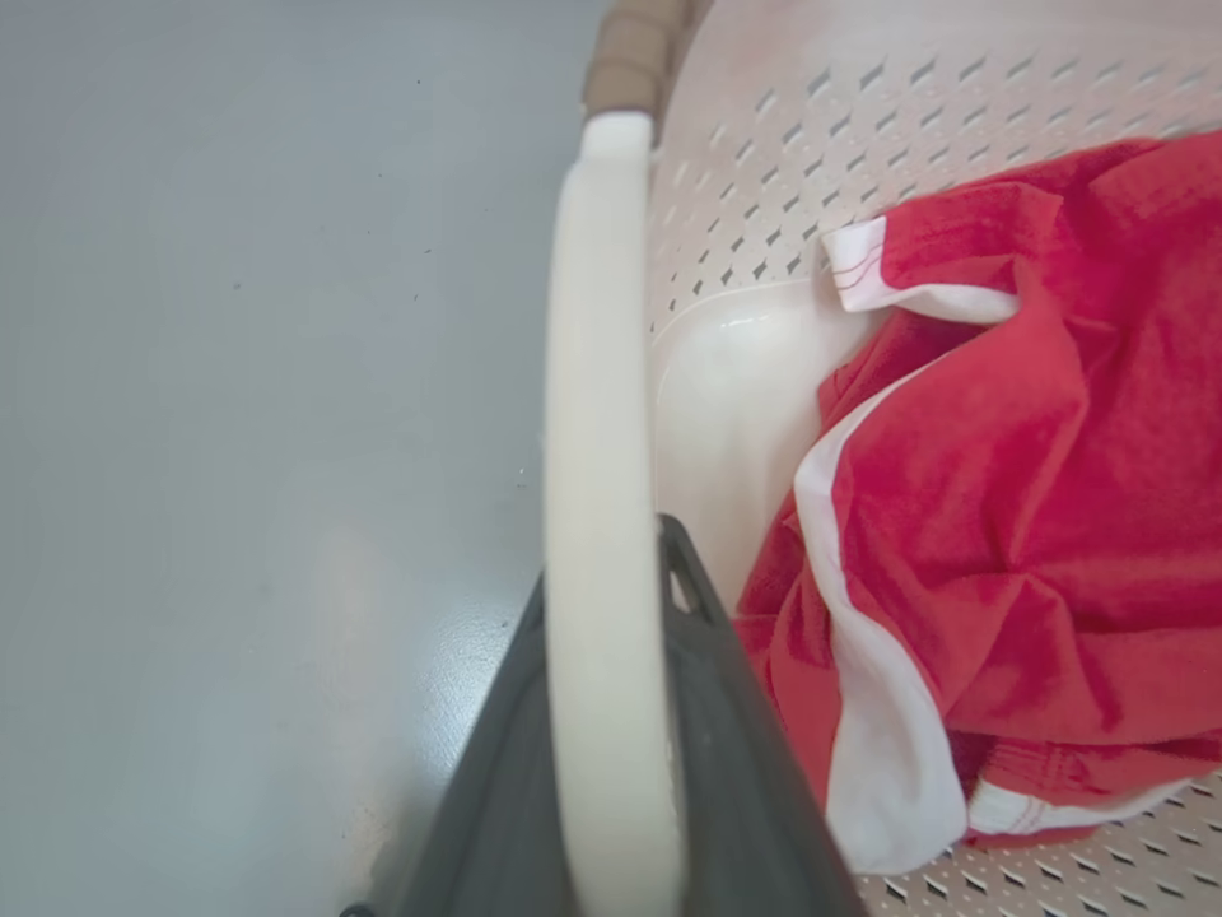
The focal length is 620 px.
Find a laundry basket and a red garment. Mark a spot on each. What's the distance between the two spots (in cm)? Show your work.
Laundry basket: pixel (792, 112), depth: about 13.8 cm
Red garment: pixel (1142, 488), depth: about 16.5 cm
Offset across the image: about 13.4 cm
Depth offset = 16.5 - 13.8 = 2.7 cm
Distance = sqrt(offset across the image^2 + depth offset^2) = sqrt(13.4^2 + 2.7^2) = 13.7 cm
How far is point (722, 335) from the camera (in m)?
0.221
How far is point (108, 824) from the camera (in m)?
0.213
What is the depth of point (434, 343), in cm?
23.5
